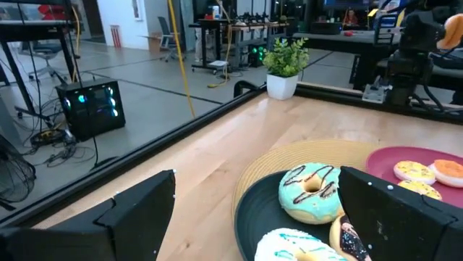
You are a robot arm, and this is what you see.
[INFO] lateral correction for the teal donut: 8.1 centimetres to the right
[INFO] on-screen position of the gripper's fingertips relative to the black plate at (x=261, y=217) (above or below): Above
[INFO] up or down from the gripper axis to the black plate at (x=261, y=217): Down
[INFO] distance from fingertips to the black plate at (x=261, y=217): 18.2 centimetres
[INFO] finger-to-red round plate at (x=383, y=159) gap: 35.6 centimetres
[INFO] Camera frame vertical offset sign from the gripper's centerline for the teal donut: Down
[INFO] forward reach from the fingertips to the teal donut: 14.8 centimetres
